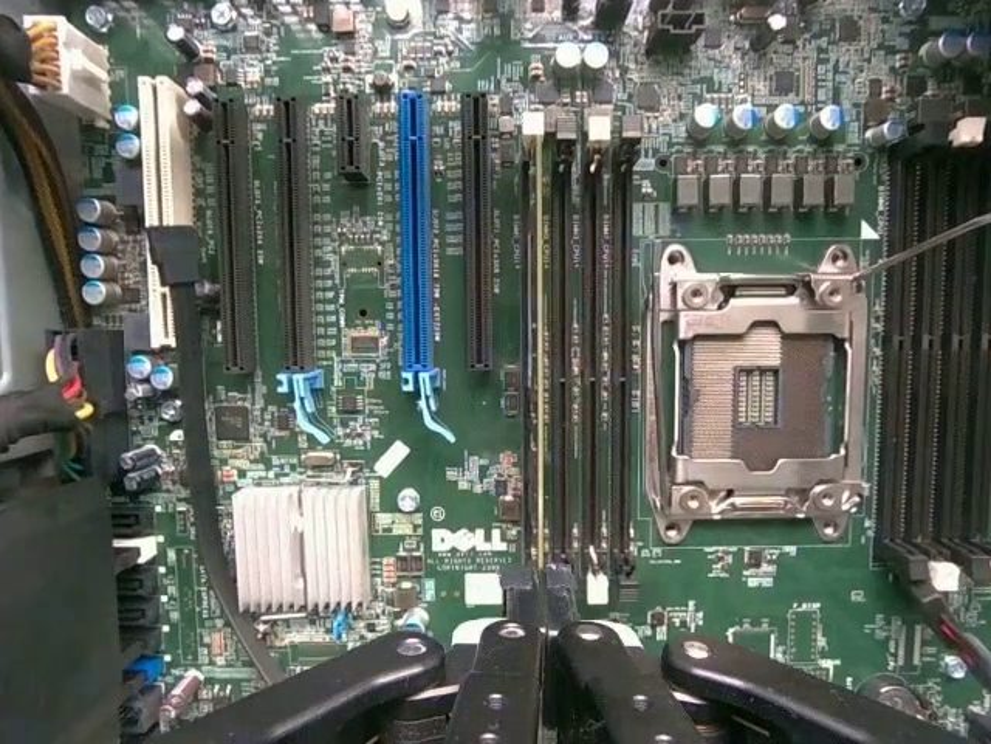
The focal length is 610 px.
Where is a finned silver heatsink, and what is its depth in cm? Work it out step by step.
Position in the image: (301, 535)
Endpoints: (236, 550), (368, 544)
Span in pixels = √((368 − 236)² + (550 − 544)²) = 132 px
True span ≈ 4.5 cm
Depth = focal length × true span / span in pixels = 610 × 4.5 / 132 = 20.8 cm
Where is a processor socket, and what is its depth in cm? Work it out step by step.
Position in the image: (754, 380)
Endpoints: (756, 276), (756, 518)
Span in pixels = 518 − 276 = 242 px
True span ≈ 8.3 cm
Depth = focal length × true span / span in pixels = 610 × 8.3 / 242 = 20.9 cm
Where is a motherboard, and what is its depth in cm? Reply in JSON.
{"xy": [545, 309], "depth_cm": 20.7}
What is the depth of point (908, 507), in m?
0.213
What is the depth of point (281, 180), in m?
0.202
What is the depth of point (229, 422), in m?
0.213
